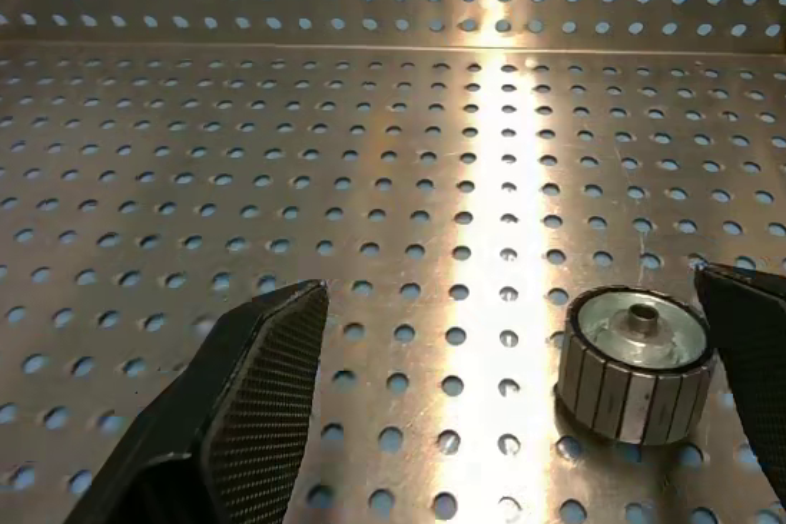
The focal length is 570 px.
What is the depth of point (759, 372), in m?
0.084
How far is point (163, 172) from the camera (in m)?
0.222
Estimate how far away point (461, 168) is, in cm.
22.0
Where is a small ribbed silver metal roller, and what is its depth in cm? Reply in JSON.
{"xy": [637, 360], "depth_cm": 13.2}
